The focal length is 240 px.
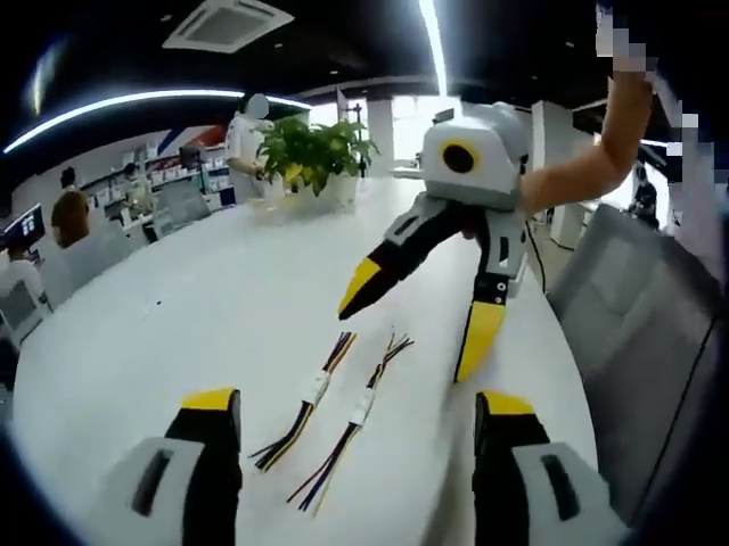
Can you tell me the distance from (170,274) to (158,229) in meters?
2.309

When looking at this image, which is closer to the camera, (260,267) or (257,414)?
(257,414)

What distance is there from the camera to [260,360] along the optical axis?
214 mm

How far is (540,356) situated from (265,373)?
0.907 ft

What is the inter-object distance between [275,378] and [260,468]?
0.289ft

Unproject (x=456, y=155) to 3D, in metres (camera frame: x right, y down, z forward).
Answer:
(0.067, -0.091, 0.144)

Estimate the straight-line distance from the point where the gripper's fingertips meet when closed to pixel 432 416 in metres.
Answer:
0.083

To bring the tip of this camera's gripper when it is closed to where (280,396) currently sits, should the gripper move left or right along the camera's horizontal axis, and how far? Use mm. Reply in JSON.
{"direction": "left", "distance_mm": 66}

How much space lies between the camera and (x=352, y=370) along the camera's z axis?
0.204 metres

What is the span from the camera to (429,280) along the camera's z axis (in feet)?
1.118

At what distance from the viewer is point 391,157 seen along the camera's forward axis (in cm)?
522.3

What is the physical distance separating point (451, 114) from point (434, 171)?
3.214 m

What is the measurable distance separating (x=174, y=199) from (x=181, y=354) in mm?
2165

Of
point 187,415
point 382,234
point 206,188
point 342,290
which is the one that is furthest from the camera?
point 206,188

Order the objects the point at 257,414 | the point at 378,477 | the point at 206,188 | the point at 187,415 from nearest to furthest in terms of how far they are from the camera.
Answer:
1. the point at 187,415
2. the point at 378,477
3. the point at 257,414
4. the point at 206,188

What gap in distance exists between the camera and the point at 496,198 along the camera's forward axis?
0.151 m

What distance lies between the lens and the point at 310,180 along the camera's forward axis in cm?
62.5

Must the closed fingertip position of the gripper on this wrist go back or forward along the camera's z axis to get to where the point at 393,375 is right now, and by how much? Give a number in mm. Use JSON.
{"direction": "forward", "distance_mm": 73}

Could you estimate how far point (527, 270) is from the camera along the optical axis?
0.362 m

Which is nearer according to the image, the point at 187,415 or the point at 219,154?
the point at 187,415

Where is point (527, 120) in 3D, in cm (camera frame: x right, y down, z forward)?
(389.5, -383.2, 362.2)

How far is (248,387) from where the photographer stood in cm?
18.3

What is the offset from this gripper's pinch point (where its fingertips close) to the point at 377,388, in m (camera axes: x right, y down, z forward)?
(0.015, 0.037, 0.062)

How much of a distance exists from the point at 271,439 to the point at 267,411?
27 mm

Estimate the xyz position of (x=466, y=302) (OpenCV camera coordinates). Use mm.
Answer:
(134, 25, 288)

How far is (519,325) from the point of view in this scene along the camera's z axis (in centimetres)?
23.9

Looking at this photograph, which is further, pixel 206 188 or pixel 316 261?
pixel 206 188
